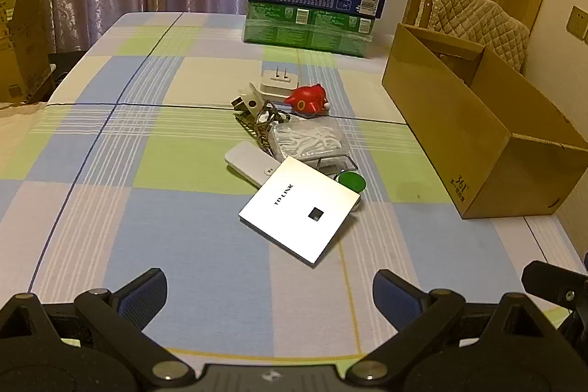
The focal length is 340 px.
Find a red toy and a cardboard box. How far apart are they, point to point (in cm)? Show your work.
Red toy: pixel (307, 98), depth: about 46.2 cm
Cardboard box: pixel (505, 154), depth: about 30.2 cm
Offset in the image plane: about 22.0 cm
Depth offset = 46.2 - 30.2 = 16.0 cm
Total distance = sqrt(offset in the image plane^2 + depth offset^2) = sqrt(22.0^2 + 16.0^2) = 27.2 cm
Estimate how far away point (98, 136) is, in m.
0.411
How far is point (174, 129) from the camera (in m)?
0.435
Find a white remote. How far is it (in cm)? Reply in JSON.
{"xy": [247, 158], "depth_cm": 37.9}
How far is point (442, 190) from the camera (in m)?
0.410
